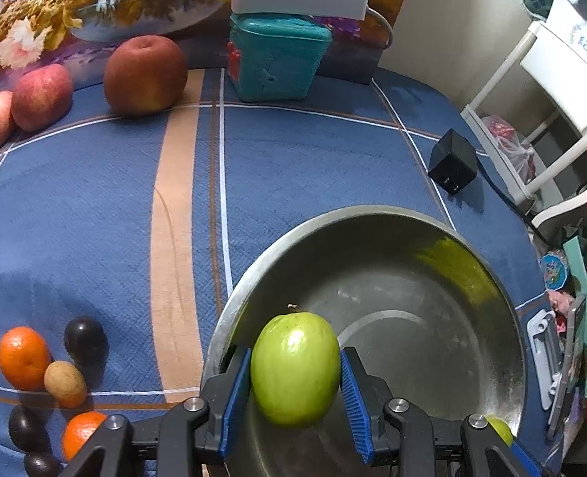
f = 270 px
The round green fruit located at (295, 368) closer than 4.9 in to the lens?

yes

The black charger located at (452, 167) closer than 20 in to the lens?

yes

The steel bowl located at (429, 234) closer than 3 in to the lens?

no

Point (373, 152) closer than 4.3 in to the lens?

no

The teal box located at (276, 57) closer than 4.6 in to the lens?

no

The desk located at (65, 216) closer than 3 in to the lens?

no

